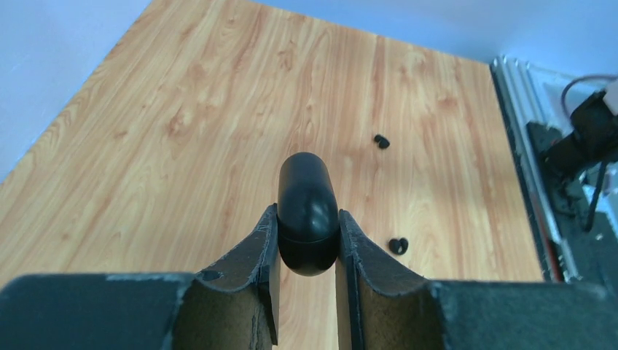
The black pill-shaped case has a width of 23 mm.
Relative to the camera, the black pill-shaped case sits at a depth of 124 mm.
